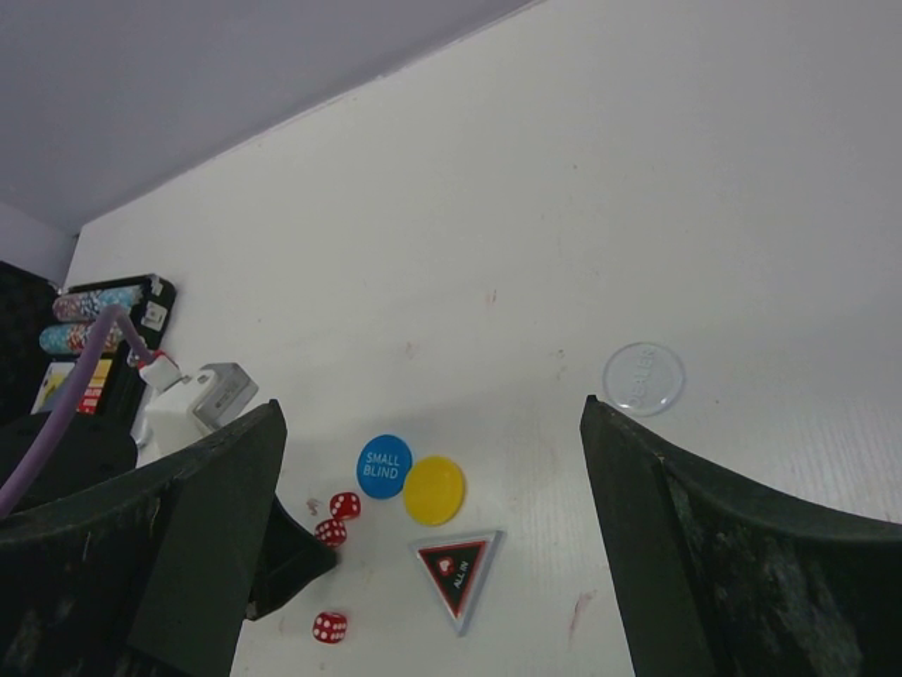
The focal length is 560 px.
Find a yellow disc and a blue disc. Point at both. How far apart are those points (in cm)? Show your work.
Yellow disc: pixel (433, 485), depth ≈ 40.8 cm
Blue disc: pixel (384, 464), depth ≈ 43.5 cm
Difference in the image plane ≈ 4.1 cm
Depth difference = 43.5 - 40.8 = 2.7 cm
Distance = sqrt(difference in the image plane^2 + depth difference^2) = sqrt(4.1^2 + 2.7^2) = 4.9 cm
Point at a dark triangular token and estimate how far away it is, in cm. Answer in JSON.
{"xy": [458, 560], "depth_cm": 37.3}
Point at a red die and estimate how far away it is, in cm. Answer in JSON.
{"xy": [330, 626], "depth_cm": 40.3}
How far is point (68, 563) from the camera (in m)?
0.065
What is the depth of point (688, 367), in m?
0.355
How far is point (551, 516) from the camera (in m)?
0.362
